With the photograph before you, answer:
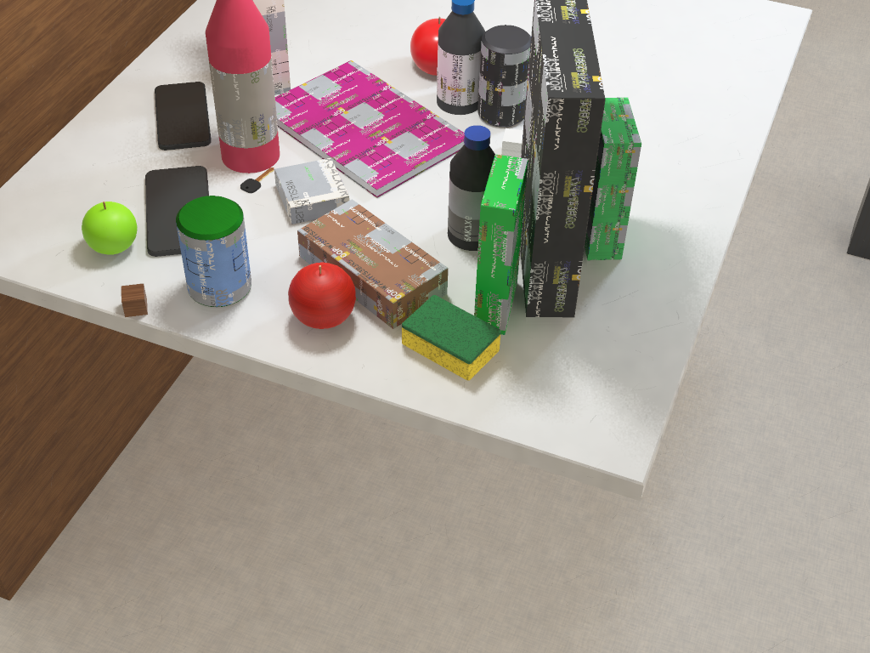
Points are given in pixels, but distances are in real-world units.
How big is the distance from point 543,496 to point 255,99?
3.322ft

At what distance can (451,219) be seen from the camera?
1.462 metres

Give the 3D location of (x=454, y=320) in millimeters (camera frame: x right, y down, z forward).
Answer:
(22, -6, 1346)

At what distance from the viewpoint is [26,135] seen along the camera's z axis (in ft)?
5.662

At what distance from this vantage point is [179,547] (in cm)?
212.2

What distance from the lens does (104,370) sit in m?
2.122

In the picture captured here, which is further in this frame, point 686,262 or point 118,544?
point 118,544

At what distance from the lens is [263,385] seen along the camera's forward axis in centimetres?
238.9

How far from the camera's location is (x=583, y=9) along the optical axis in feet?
4.265

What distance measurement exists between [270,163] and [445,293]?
32.5 centimetres

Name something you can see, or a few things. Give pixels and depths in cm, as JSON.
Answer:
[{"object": "box", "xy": [500, 240], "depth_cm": 128.0}]

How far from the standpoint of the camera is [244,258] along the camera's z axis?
1.375m

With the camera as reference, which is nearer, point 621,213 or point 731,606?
point 621,213

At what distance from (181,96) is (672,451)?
1.144m

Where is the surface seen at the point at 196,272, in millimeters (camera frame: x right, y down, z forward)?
(-265, -60, 1362)

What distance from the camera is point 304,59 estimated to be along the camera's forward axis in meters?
1.760

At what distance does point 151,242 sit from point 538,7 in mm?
534

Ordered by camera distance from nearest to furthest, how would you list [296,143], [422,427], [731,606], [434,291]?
1. [422,427]
2. [434,291]
3. [296,143]
4. [731,606]
